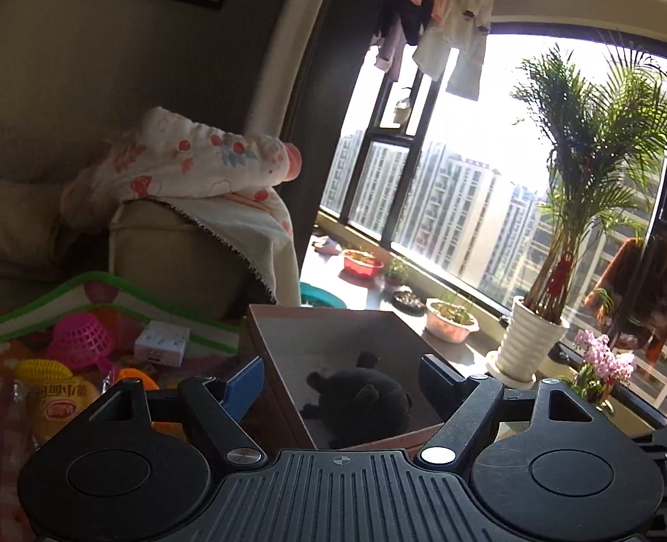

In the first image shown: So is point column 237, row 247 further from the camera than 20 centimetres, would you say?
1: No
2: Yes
2
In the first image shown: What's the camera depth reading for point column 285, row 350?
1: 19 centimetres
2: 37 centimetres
2
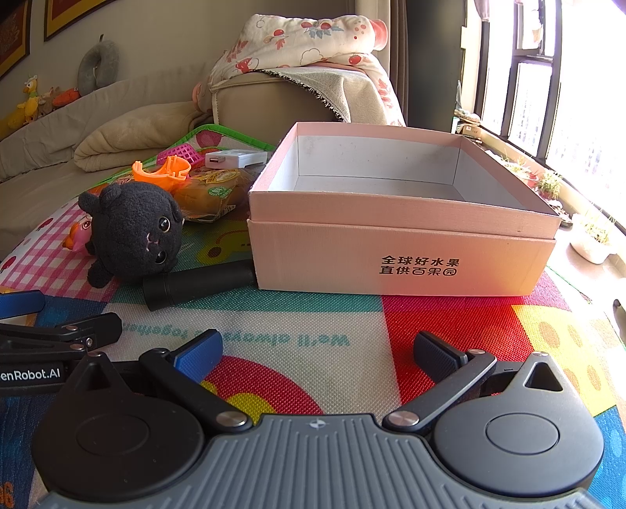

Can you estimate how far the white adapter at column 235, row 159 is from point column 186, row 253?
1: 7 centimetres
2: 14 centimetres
2
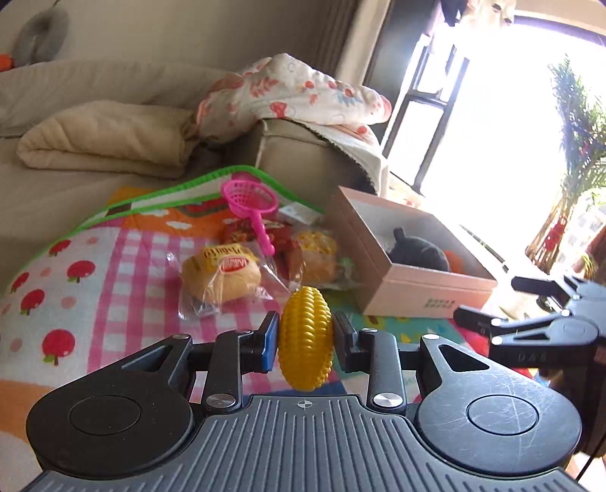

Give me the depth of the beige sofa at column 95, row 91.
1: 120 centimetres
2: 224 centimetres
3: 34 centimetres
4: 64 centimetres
4
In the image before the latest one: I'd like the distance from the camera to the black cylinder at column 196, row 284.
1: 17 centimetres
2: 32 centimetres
1
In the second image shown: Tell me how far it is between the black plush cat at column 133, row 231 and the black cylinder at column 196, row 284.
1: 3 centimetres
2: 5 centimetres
2
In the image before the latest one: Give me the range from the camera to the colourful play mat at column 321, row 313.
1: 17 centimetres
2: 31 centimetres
1
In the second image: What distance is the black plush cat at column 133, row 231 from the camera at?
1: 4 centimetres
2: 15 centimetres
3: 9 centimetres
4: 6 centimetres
2
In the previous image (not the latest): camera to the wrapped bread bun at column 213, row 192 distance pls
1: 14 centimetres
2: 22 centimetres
2
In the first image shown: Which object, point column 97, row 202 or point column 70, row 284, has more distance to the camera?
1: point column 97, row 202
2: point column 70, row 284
1
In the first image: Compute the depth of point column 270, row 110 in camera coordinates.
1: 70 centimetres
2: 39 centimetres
1
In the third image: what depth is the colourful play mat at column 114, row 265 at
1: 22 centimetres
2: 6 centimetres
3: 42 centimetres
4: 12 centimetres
1
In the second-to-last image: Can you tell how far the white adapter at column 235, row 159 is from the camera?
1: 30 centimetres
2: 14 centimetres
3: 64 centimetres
1
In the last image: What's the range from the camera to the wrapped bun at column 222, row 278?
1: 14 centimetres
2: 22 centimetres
2
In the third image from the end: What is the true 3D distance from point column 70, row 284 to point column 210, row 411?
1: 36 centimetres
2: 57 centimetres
1
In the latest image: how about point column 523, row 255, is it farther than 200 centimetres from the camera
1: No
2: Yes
1
